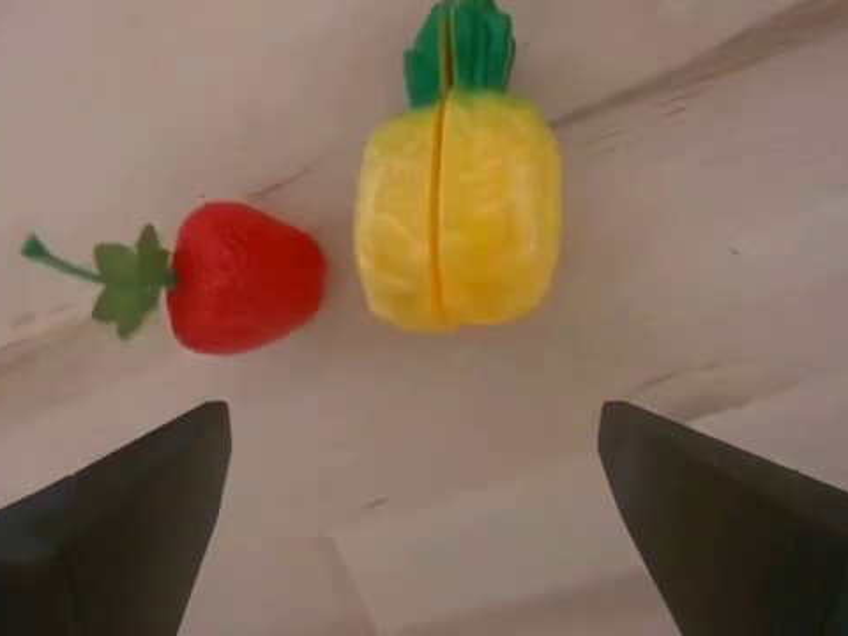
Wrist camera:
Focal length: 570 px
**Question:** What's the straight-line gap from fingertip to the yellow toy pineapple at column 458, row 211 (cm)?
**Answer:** Approx. 4.2 centimetres.

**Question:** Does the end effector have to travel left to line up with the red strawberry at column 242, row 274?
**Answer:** Yes.

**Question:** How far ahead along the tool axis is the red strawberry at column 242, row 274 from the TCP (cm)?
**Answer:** Approx. 4.0 centimetres.

